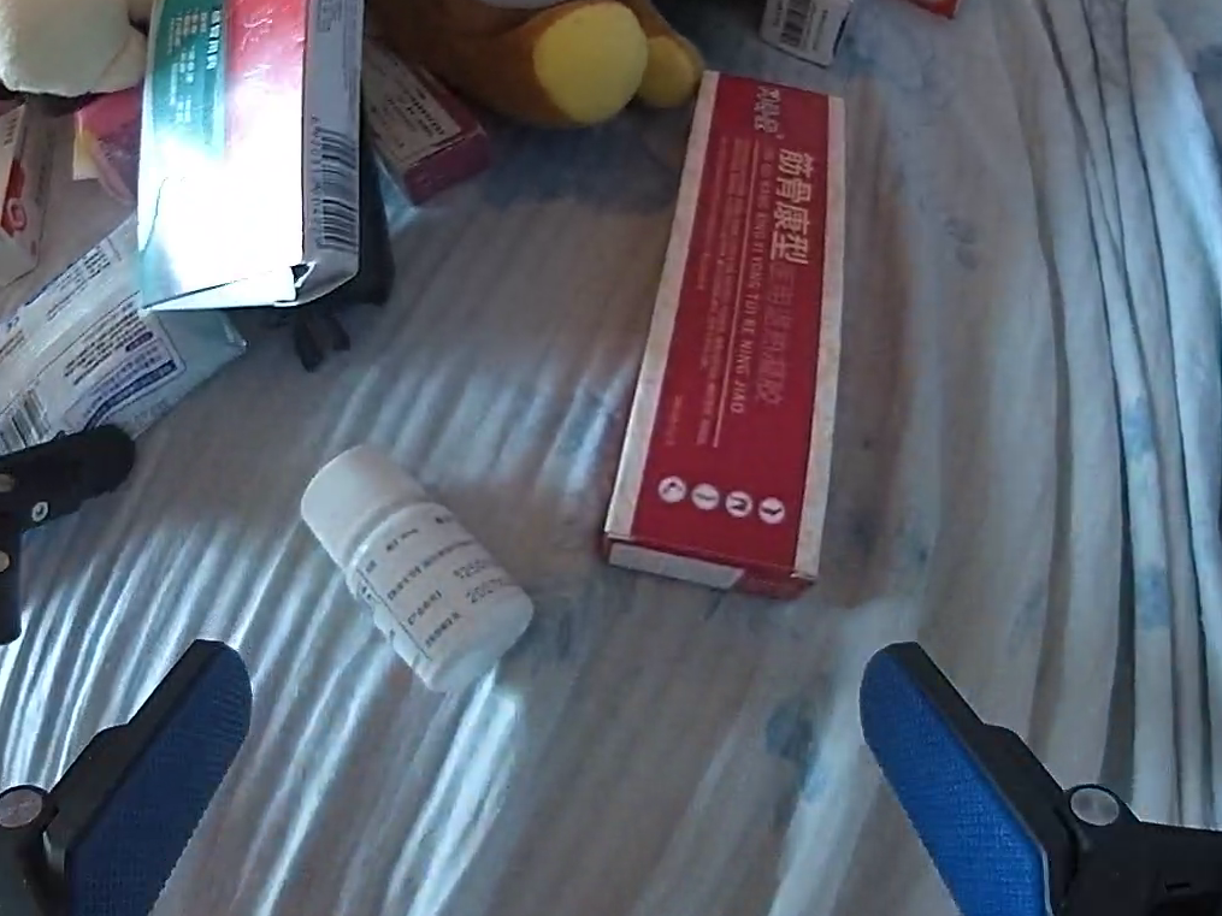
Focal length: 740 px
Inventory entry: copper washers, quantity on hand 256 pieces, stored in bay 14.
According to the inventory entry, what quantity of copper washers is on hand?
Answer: 256 pieces
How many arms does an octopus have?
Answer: Eight arms
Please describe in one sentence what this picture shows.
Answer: Two blue-padded gripper fingers reach over a pale, wrinkled cloth on which lie a small white bottle, a long red box, several other packages and parts of plush toys.
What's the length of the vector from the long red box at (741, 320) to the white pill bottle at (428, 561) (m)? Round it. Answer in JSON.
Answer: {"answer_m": 0.08}
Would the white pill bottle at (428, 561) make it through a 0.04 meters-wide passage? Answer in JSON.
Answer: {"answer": true}
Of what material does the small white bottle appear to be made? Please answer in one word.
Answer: Plastic
